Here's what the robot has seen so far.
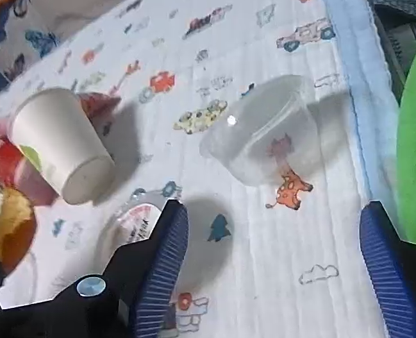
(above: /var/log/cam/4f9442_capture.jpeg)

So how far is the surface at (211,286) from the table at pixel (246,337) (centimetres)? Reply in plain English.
roughly 3.9 cm
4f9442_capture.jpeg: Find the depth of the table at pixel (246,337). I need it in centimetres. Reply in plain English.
19.2 cm, roughly.
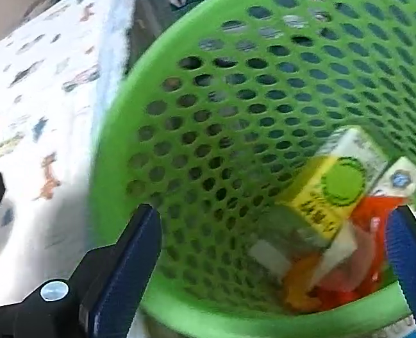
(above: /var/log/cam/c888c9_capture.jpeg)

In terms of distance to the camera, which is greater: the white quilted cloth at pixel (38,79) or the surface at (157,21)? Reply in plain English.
Probably the surface at (157,21).
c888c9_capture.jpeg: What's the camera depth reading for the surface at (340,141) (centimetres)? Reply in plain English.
About 34.5 cm.
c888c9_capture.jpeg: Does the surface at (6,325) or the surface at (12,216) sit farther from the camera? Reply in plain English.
Probably the surface at (12,216).
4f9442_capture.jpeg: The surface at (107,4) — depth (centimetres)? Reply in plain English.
The surface at (107,4) sits about 115.8 cm away.
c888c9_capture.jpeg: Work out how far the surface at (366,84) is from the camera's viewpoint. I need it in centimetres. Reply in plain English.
I'd say 33.2 cm.
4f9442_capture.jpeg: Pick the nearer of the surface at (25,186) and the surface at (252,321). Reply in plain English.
The surface at (252,321) is closer to the camera.
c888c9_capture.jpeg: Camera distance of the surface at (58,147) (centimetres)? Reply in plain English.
Roughly 32.7 cm.
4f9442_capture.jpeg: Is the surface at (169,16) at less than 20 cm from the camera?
Nope.
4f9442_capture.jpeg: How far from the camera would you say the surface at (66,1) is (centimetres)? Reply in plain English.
Depth: 118.7 cm.
